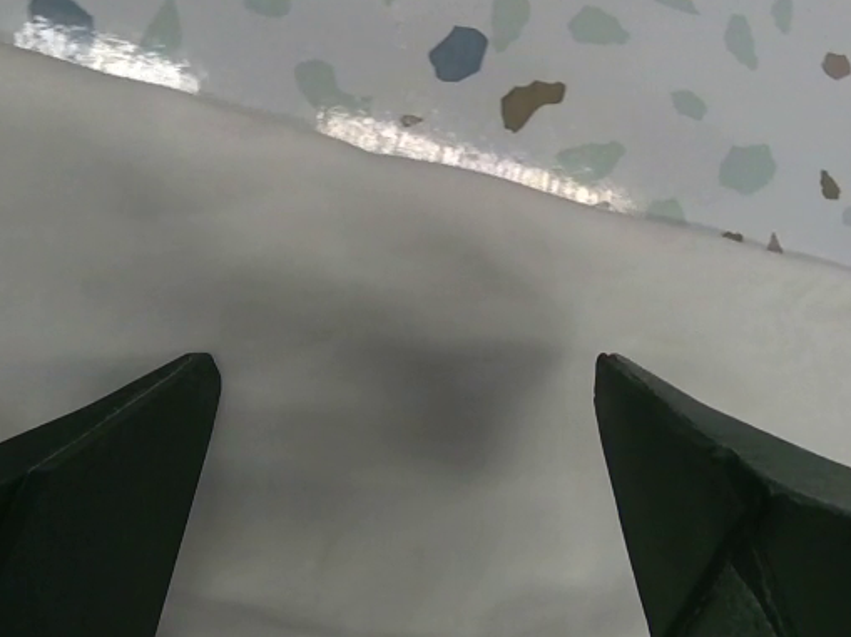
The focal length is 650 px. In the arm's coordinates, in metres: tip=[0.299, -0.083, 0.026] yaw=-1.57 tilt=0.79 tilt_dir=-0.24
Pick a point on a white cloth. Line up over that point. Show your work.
White cloth: at (407, 318)
Spot straight below the gripper: (390, 353)
Error right in the picture: about 0.004 m
Error up in the picture: about 0.009 m
Picture right, in the arm's axes = (cos(yaw), sin(yaw)) = (cos(-1.57), sin(-1.57)) = (0.001, -1.000)
Picture up, in the arm's axes = (-sin(yaw), cos(yaw)) = (1.000, 0.001)
Move = error right * picture right + error up * picture up = 0.004 * (0.001, -1.000) + 0.009 * (1.000, 0.001) = (0.009, -0.004) m
Target = tip + move = (0.299, -0.083) + (0.009, -0.004) = (0.308, -0.087) m
Length of the move = sqrt(0.009^2 + (-0.004)^2) = 0.010 m
Already lined up (within 0.02 m)? 0.010 < 0.02, so yes
